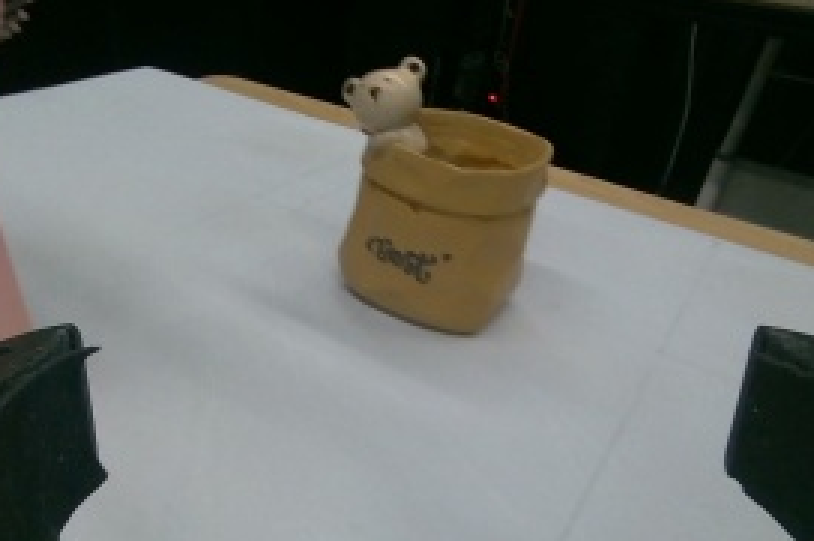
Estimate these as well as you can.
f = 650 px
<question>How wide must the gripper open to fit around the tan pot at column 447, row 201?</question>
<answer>I'd put it at 7.2cm.</answer>
